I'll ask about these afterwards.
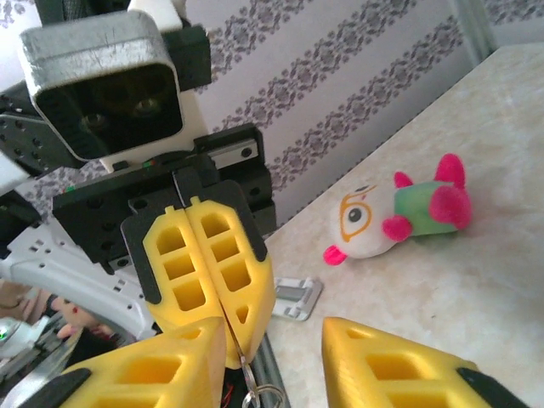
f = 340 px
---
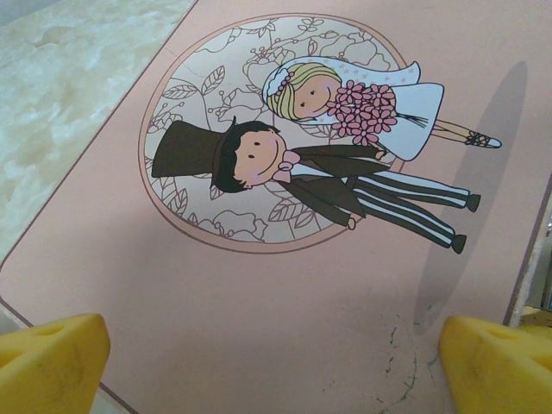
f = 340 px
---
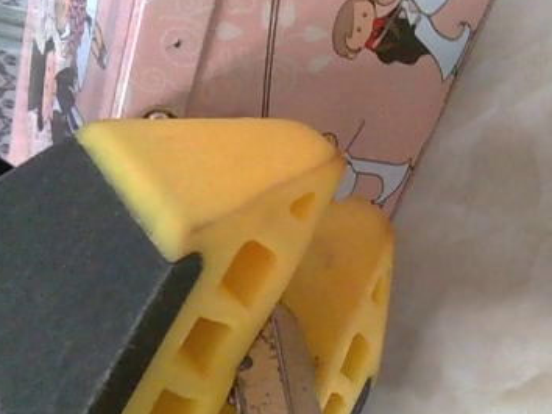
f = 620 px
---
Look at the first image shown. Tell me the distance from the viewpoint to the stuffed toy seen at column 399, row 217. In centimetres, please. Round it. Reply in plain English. The camera is separated from the stuffed toy seen at column 399, row 217 by 43cm.
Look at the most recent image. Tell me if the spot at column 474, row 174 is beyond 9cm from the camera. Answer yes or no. yes
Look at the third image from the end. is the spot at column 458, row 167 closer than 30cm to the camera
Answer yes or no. no
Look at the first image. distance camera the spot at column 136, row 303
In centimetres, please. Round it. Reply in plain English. From where the picture was taken, the spot at column 136, row 303 is about 40cm away.
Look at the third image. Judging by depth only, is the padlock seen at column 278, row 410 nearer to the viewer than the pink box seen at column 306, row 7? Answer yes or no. yes
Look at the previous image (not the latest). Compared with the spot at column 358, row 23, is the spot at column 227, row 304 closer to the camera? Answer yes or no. yes
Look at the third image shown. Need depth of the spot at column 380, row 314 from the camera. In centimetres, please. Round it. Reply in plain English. From where the picture was taken, the spot at column 380, row 314 is about 13cm away.
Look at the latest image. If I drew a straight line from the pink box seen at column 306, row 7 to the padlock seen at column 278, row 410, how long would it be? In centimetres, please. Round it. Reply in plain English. Going straight from the pink box seen at column 306, row 7 to the padlock seen at column 278, row 410 covers 8cm.
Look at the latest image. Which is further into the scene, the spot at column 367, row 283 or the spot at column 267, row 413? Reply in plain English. Of the spot at column 367, row 283 and the spot at column 267, row 413, the camera is farther from the spot at column 367, row 283.
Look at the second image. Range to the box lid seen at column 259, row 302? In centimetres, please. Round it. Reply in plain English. Looking through the camera, the box lid seen at column 259, row 302 is about 20cm away.
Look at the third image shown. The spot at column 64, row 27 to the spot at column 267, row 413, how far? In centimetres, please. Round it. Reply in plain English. In the real scene, the spot at column 64, row 27 and the spot at column 267, row 413 are separated by 15cm, point to point.
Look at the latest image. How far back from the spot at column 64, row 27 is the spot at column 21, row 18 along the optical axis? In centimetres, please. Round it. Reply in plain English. Depth-wise, the spot at column 21, row 18 exceeds the spot at column 64, row 27 by 61cm.
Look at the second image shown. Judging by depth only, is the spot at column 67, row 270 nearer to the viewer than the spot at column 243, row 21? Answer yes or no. yes
